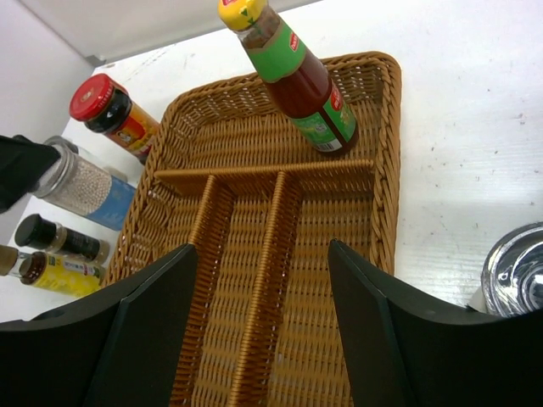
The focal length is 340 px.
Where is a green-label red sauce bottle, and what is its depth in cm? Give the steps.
Location: (299, 82)
Opposite edges: (267, 86), (315, 56)
Span in pixels = √((315 - 267)² + (86 - 56)²) = 57 px
Real span ≈ 4.5 cm
Depth = focal length · real span / span in pixels = 340 · 4.5 / 57 = 26.8 cm
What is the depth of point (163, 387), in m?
0.10
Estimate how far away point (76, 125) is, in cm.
66.5
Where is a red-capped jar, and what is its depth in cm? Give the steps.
Location: (100, 103)
Opposite edges: (105, 134), (130, 98)
Span in pixels = √((130 - 105)² + (134 - 98)²) = 44 px
Real span ≈ 5.3 cm
Depth = focal length · real span / span in pixels = 340 · 5.3 / 44 = 41.0 cm
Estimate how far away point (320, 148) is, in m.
0.34
